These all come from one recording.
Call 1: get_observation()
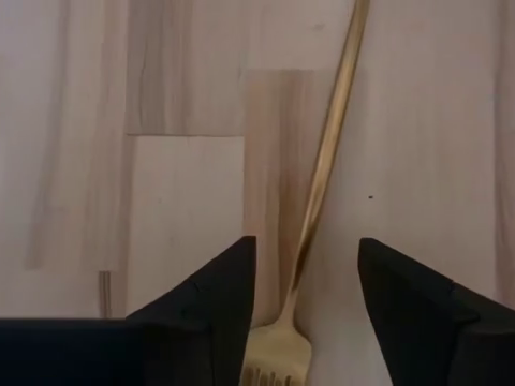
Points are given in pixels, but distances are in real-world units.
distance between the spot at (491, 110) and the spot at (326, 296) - 9.2 centimetres
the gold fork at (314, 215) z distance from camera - 12.7 centimetres
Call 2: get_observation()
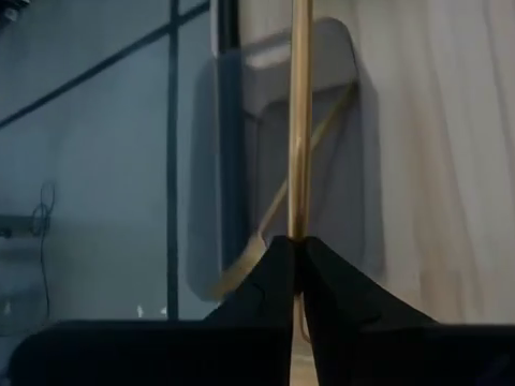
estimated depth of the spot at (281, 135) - 33.5 centimetres
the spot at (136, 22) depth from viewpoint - 209.0 centimetres
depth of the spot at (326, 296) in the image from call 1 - 12.5 centimetres
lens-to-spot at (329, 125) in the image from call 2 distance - 29.4 centimetres
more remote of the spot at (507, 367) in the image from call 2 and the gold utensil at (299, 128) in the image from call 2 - The gold utensil at (299, 128) in the image from call 2
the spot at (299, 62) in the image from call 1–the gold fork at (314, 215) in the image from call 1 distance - 5.8 centimetres
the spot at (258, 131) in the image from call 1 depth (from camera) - 13.1 centimetres
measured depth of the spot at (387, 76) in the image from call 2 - 28.2 centimetres
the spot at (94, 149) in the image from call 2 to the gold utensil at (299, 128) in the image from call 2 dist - 224.5 centimetres
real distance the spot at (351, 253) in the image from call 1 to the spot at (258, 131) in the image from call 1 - 5.7 centimetres
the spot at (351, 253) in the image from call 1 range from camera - 12.5 centimetres
